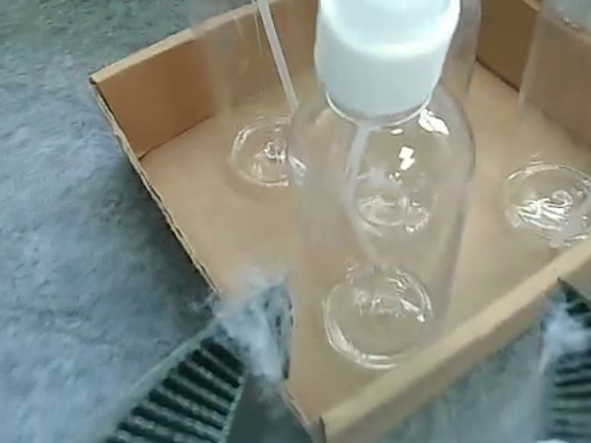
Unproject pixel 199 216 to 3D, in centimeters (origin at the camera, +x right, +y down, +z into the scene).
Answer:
(-3.7, -0.2, 23.4)

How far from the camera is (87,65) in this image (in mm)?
299

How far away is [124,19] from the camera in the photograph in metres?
0.32

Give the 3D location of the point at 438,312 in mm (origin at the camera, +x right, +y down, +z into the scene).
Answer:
(44, 28, 186)

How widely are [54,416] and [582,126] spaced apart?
0.602 feet

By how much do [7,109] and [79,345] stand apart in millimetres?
134

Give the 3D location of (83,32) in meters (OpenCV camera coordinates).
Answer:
(-0.108, -0.097, 0.315)

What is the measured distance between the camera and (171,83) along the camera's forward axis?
0.796 feet

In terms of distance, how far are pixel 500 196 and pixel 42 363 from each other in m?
0.17

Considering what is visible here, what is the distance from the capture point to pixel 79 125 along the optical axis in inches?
10.81

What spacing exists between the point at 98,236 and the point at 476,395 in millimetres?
148

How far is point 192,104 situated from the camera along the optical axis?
0.25 m

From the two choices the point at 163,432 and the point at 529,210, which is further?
the point at 529,210

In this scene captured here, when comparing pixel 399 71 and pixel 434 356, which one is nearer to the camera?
pixel 399 71

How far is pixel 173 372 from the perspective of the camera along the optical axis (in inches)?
3.89

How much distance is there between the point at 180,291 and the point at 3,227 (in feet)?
0.27

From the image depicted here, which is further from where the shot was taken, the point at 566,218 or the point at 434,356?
the point at 566,218

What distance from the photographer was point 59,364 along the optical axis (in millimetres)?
208

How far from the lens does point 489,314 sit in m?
0.15

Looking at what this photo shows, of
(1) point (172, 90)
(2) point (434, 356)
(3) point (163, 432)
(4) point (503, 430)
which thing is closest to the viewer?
(3) point (163, 432)

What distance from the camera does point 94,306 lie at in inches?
8.62

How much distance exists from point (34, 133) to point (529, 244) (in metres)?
0.21

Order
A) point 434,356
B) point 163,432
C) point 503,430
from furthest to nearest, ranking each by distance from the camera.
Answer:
point 503,430 > point 434,356 > point 163,432
